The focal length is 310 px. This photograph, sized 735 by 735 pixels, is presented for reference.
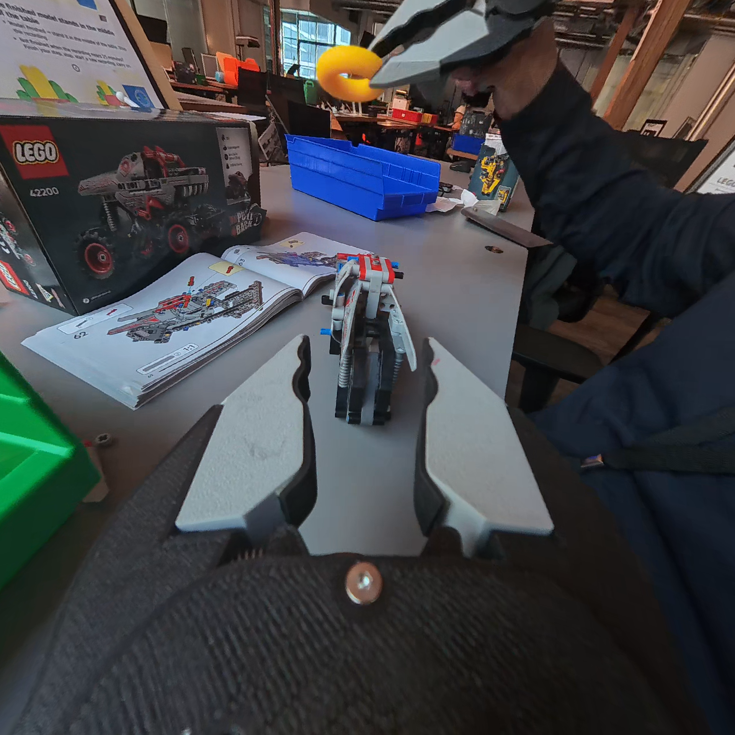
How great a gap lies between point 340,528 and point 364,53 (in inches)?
14.71

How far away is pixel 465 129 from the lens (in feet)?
8.08

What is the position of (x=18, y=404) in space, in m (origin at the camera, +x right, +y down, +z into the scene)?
(-0.129, 0.014, 0.114)

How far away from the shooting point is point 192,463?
0.242 ft

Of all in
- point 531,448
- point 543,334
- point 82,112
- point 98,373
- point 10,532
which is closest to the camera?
point 531,448

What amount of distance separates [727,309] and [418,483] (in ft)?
0.97

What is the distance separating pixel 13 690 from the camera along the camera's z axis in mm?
111

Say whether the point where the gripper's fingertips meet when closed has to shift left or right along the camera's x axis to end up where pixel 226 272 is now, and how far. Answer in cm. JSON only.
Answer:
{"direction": "left", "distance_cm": 15.1}

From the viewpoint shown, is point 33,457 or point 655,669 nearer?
point 655,669

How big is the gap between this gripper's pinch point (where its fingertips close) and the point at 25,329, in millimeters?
298

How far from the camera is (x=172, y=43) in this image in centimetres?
485.2

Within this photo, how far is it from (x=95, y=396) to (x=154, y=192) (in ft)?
0.67

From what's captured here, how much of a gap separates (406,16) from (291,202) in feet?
1.42

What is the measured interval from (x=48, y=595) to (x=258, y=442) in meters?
0.14

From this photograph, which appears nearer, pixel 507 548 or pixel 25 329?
pixel 507 548

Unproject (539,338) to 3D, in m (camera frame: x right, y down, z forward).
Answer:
(0.286, -0.049, 0.513)

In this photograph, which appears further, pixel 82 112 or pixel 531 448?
pixel 82 112

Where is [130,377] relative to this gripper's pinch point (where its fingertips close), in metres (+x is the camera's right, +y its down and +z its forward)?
(-0.169, 0.022, 0.067)

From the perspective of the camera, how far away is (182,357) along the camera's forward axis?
0.24 metres

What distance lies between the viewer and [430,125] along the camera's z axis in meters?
4.72

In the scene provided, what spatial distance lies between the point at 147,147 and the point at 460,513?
0.38m

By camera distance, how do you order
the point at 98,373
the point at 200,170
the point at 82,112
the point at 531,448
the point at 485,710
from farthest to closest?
1. the point at 200,170
2. the point at 82,112
3. the point at 98,373
4. the point at 531,448
5. the point at 485,710

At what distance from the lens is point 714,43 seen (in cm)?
449.0

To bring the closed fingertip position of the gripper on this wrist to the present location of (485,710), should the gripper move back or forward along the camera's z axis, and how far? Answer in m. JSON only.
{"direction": "back", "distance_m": 0.114}

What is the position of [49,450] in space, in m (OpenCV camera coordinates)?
(-0.132, 0.034, 0.128)

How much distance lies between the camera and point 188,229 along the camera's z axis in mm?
343

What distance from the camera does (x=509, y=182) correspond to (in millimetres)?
840
